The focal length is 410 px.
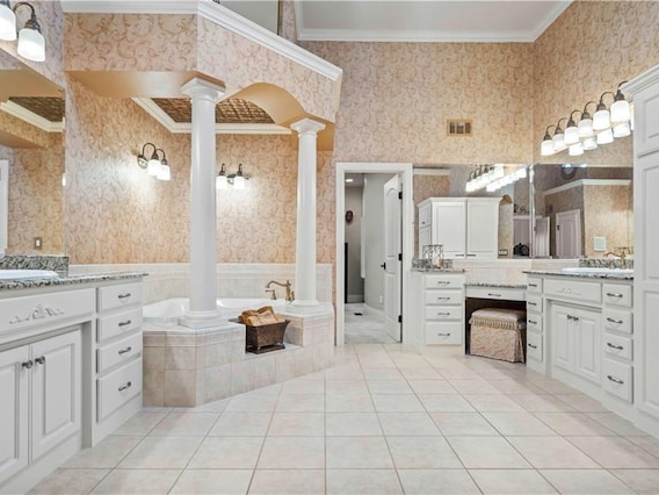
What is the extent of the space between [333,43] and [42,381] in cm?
437

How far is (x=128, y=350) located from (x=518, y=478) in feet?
7.09

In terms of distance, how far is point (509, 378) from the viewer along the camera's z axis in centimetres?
337

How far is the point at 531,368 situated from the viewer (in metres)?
3.61

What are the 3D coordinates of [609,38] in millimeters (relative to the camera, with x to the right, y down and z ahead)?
(2519, -1872, 3645)

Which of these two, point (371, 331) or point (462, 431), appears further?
point (371, 331)

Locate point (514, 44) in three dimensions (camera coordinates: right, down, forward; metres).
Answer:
(2.16, -2.36, 4.74)

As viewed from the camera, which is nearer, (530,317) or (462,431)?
(462,431)

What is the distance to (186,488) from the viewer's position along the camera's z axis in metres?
1.74

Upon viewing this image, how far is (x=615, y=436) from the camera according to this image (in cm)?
227

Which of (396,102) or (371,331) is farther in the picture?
(371,331)

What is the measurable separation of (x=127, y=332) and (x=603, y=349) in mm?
3027

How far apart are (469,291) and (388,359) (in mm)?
1123

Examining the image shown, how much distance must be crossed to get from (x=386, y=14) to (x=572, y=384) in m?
3.95

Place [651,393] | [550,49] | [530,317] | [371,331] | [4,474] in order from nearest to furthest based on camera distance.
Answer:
[4,474]
[651,393]
[530,317]
[550,49]
[371,331]

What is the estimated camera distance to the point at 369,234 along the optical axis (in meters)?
7.13

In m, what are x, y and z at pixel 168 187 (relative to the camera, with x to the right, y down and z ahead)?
(-1.85, -0.69, 4.70)

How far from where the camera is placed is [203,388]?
2716 millimetres

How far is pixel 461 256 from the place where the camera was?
461 cm

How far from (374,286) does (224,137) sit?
12.6 feet

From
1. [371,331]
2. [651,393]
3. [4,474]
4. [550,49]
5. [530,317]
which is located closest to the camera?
[4,474]

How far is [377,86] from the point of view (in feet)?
15.5

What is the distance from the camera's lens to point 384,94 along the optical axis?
4.72 metres
